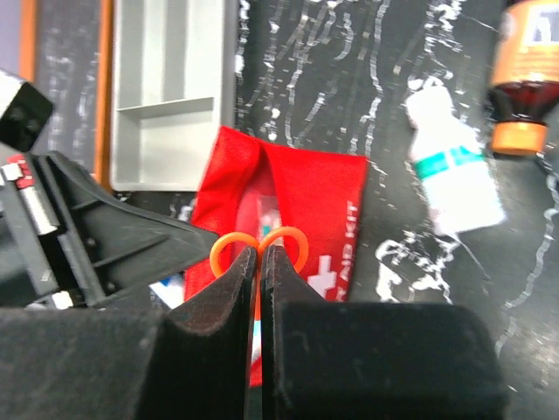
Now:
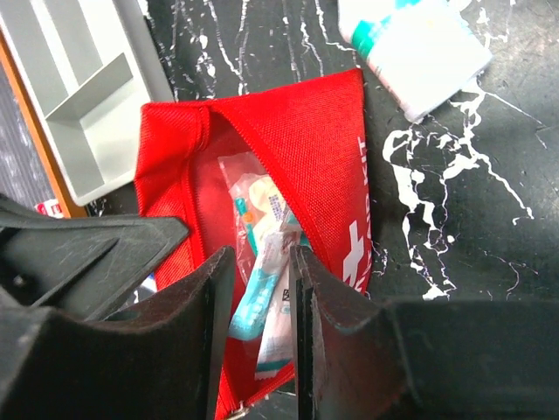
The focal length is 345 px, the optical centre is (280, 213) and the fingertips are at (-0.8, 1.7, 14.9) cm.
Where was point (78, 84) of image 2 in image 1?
[161, 98]
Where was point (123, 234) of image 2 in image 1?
[175, 234]
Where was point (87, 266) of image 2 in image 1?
[142, 248]
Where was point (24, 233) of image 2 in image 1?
[104, 207]
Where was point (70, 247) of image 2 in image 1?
[134, 229]
